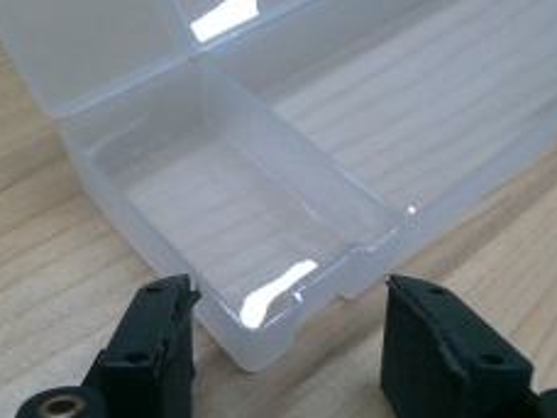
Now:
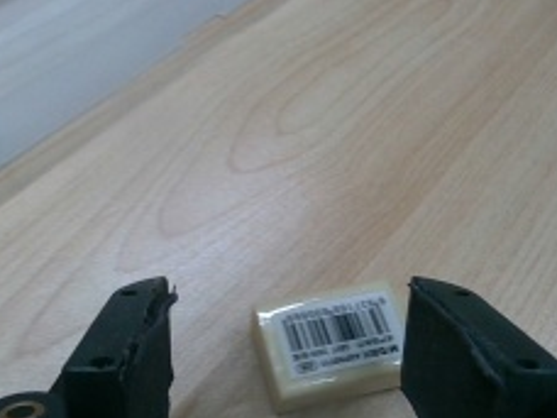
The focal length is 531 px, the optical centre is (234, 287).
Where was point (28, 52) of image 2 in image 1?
[375, 128]
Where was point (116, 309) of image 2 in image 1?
on the gripper
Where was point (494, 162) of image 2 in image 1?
out of view
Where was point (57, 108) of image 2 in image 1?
[428, 209]
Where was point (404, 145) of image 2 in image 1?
out of view
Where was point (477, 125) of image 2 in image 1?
out of view
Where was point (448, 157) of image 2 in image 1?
out of view
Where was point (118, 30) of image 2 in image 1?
[478, 113]
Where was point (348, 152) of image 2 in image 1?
out of view
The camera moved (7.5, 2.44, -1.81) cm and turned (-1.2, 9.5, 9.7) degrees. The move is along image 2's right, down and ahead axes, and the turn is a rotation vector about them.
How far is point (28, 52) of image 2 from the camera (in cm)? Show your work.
Match in image 1: (375, 128)
Lens distortion: small
With the camera's turn undone = (375, 128) rotated by (1.2, -9.5, -9.7) degrees = (256, 106)
Shift in x = 256 - 28 = 228 px
Pixels from centre = 256 - 234 = 22 px
Depth = (focal length × move right - pixels from centre × move ahead) / shift = (531 × 7.5 - 22 × (-1.81)) / 228 = (3982.5 - (-39.82)) / 228 = 4022.32 / 228 = 17.6 cm
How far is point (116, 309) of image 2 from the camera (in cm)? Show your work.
Match in image 1: it moves with the camera, so can't triangulate
Depth by eye ≈ 8.4 cm
